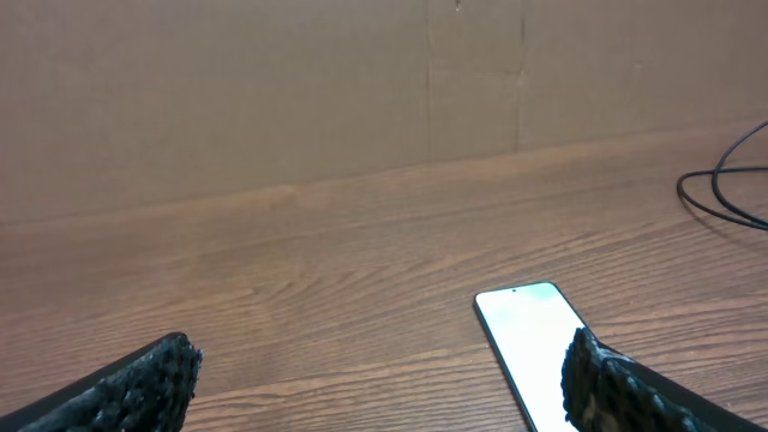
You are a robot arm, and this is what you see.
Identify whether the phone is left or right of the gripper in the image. right
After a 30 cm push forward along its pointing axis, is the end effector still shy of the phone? no
